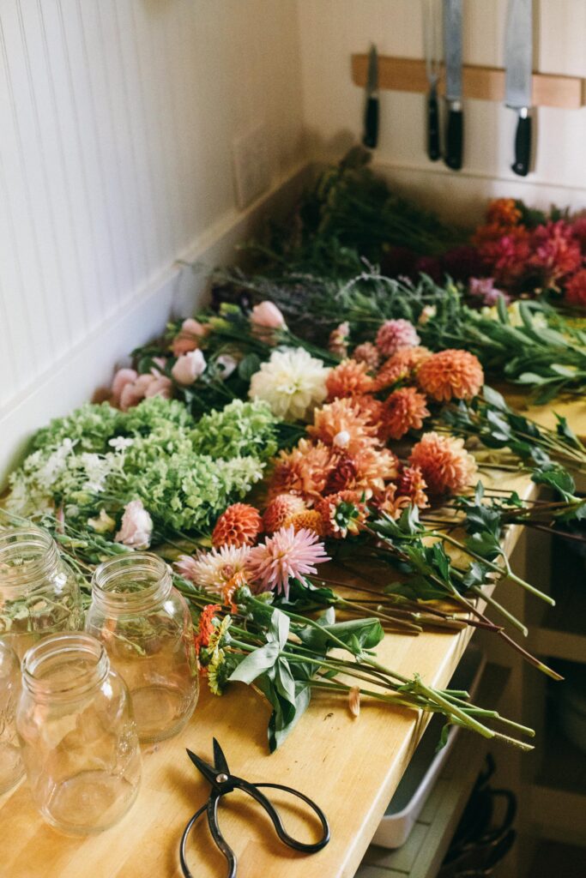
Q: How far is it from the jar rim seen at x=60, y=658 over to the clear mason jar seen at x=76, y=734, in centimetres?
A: 6.7 centimetres
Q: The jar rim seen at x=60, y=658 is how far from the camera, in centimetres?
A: 129.0 centimetres
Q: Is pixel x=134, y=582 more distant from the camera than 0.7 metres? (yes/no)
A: yes
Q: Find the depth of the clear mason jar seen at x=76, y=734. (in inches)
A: 51.0 inches
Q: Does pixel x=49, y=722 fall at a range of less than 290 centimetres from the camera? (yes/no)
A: yes
